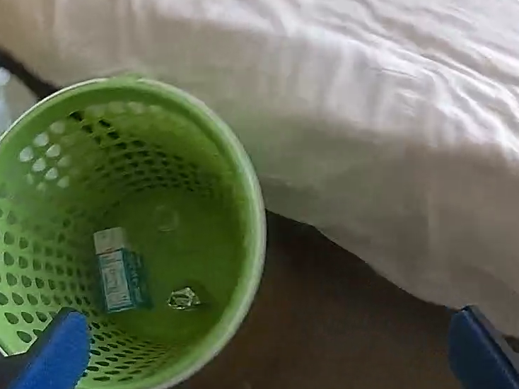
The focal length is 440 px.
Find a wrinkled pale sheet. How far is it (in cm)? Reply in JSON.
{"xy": [439, 31], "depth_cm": 39.9}
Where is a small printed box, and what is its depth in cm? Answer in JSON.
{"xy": [121, 267], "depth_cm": 51.4}
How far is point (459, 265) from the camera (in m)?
0.440
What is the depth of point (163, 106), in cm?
36.5
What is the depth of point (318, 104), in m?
0.375
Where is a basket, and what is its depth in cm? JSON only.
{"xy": [136, 155], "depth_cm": 47.6}
